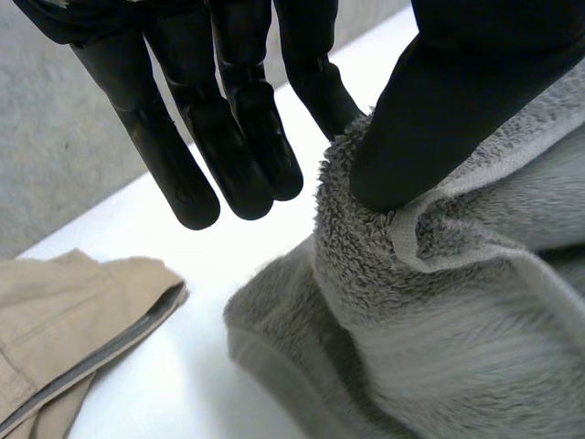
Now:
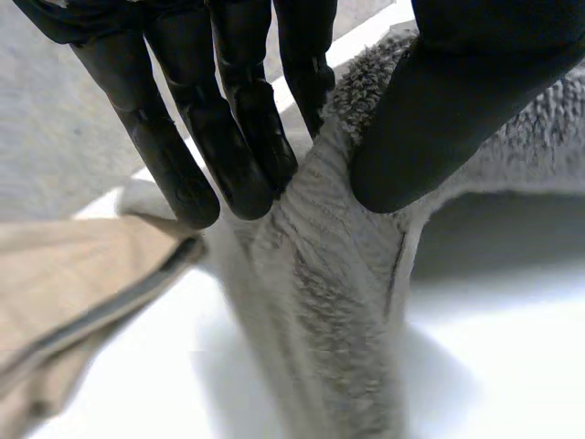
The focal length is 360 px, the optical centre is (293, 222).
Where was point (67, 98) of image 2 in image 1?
[58, 113]
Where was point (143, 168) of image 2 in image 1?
[134, 180]
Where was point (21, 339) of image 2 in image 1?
[19, 391]
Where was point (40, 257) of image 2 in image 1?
[36, 308]
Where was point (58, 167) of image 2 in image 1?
[47, 180]
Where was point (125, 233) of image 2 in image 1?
[115, 279]
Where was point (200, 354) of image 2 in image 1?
[181, 407]
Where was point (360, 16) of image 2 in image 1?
[353, 31]
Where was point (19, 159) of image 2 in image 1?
[9, 173]
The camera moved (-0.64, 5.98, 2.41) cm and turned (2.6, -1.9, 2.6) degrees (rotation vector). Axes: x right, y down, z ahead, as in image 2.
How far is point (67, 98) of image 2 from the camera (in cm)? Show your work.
Same point in image 1: (58, 113)
Lens distortion: small
With the camera's turn undone = (58, 113) rotated by (-2.6, 1.9, -2.6) degrees = (73, 143)
Disparity in y = 143 - 98 = 45 px
Pixels from centre = 143 - 222 = -79 px
Depth = (focal length × move down - pixels from centre × move ahead) / disparity = (360 × 5.98 - (-79) × 2.41) / 45 = (2152.8 - (-190.39)) / 45 = 2343.19 / 45 = 52.1 cm
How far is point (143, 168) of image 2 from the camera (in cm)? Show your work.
Same point in image 1: (134, 180)
Lens distortion: small
With the camera's turn undone = (134, 180) rotated by (-2.6, 1.9, -2.6) degrees = (147, 204)
Disparity in y = 204 - 168 = 36 px
Pixels from centre = 204 - 222 = -18 px
Depth = (focal length × move down - pixels from centre × move ahead) / disparity = (360 × 5.98 - (-18) × 2.41) / 36 = (2152.8 - (-43.38)) / 36 = 2196.18 / 36 = 61.0 cm
